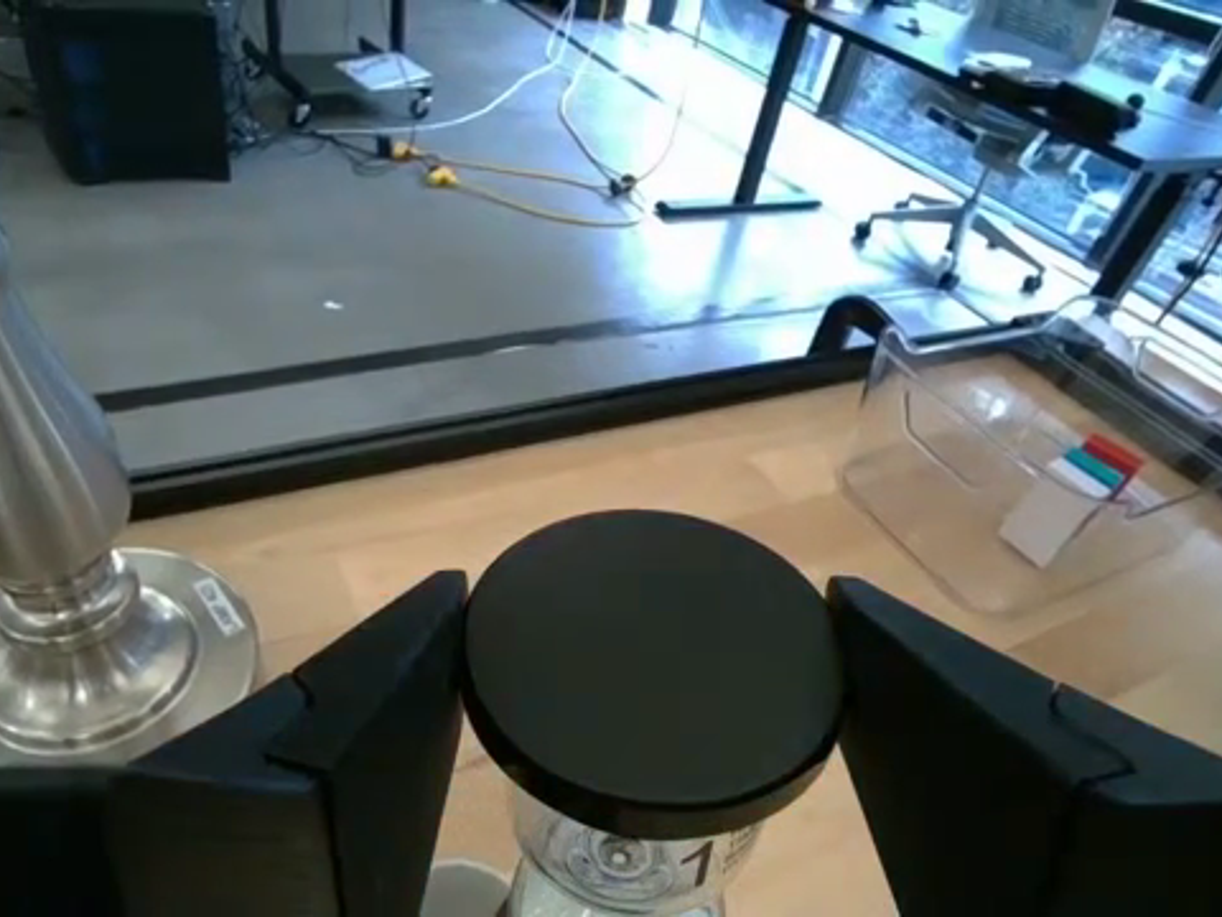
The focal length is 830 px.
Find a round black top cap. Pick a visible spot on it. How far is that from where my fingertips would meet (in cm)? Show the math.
Where the fingertips would meet: pixel (641, 611), depth ≈ 11.0 cm
Round black top cap: pixel (650, 696), depth ≈ 9.0 cm
Ahead = object depth - fingertip depth = 9.0 - 11.0 = -2.0 cm
Right of the fingertips ≈ -0.1 cm
Down from the fingertips ≈ 0.6 cm
Distance = sqrt(ahead^2 + right^2 + down^2) = sqrt((-2.0)^2 + (-0.1)^2 + 0.6^2) = 2.1 cm
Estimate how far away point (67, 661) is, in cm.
30.0
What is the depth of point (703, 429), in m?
0.579
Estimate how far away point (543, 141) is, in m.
3.403
